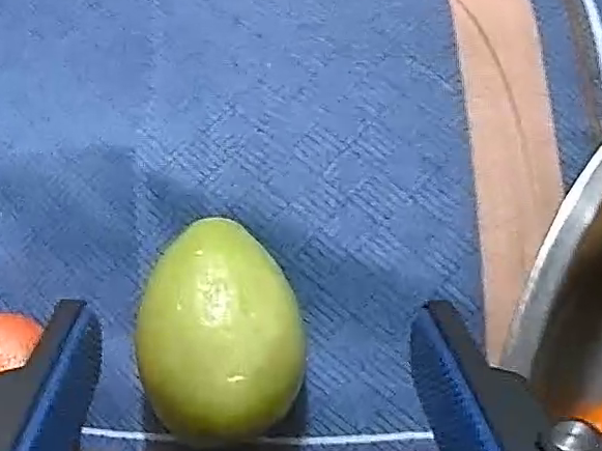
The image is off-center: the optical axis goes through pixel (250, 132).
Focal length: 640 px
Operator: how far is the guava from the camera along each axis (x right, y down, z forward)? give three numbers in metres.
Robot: (-0.006, 0.038, 0.128)
